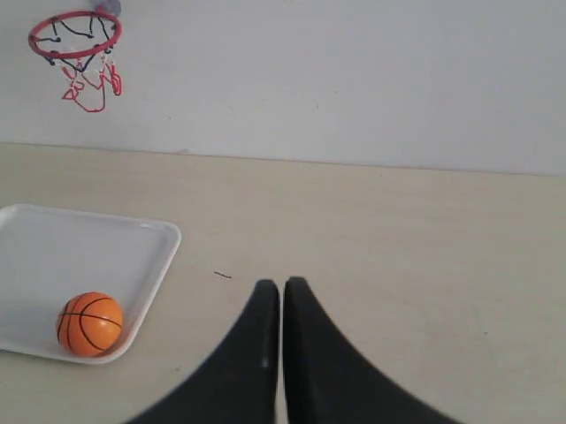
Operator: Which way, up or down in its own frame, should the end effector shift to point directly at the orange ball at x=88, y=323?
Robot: The gripper should go down.
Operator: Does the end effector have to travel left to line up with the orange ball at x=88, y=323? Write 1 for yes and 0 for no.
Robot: 1
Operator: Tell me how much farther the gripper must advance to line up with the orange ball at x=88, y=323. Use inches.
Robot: Around 9.4 inches forward.
